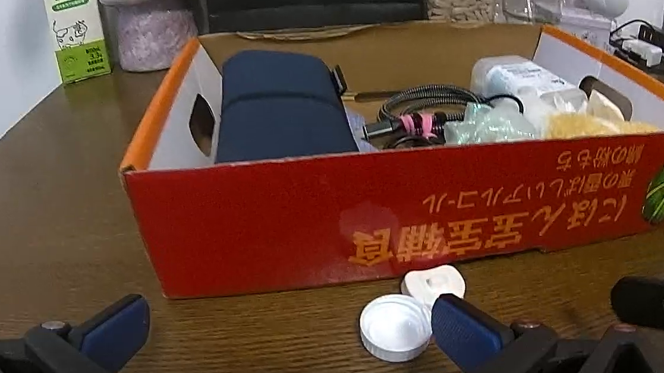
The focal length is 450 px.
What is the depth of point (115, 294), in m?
0.206
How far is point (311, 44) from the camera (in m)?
0.360
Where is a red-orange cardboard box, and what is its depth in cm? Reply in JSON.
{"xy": [414, 219], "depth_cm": 17.8}
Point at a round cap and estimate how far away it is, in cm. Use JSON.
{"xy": [395, 329], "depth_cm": 16.8}
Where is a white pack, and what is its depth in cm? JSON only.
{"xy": [521, 79], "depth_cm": 30.0}
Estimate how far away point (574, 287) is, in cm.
18.1
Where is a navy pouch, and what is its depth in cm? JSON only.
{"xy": [283, 112], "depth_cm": 22.3}
